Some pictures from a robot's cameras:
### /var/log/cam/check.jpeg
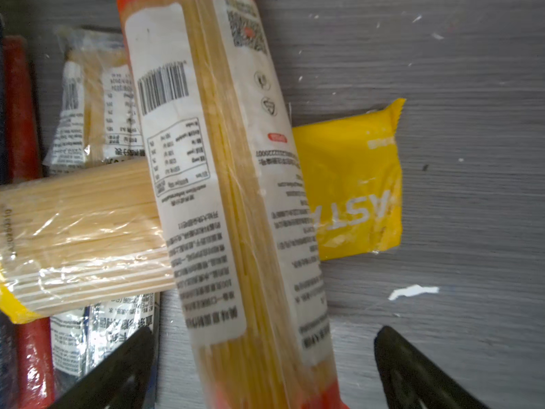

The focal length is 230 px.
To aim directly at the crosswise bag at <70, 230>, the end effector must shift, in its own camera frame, up.
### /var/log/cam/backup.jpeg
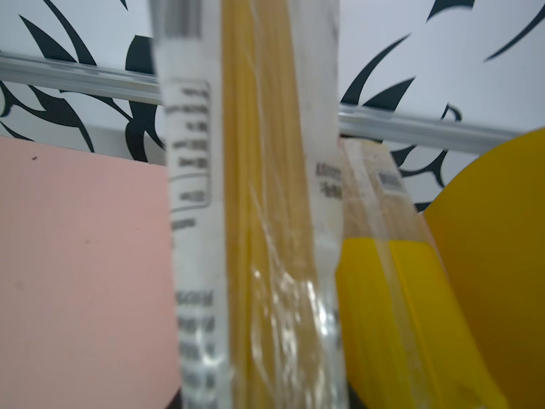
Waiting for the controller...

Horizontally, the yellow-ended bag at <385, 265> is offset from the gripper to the right.
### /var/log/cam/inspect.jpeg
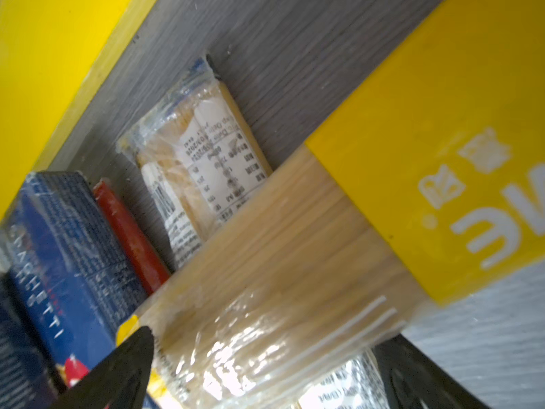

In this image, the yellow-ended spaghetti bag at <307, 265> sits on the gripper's right.
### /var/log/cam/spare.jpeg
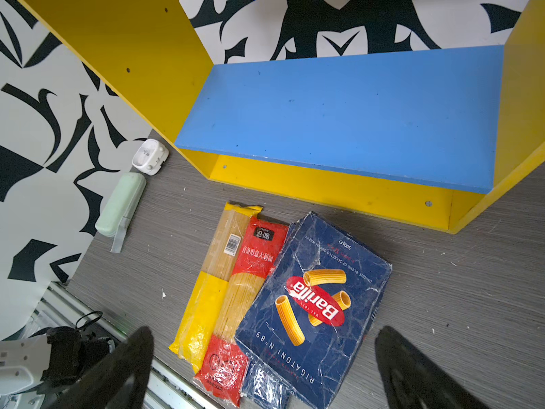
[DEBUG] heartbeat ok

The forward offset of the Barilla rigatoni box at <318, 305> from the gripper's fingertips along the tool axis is 160 mm.
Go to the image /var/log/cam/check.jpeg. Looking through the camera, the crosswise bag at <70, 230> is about 134 mm away.
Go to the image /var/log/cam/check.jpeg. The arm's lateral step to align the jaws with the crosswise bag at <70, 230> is 113 mm left.
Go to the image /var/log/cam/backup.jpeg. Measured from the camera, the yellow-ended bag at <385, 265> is 147 mm away.
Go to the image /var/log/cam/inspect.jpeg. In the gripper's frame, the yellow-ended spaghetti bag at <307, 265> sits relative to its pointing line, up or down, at 36 mm up.
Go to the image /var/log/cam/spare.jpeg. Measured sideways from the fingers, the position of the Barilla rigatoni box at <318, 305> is 73 mm right.
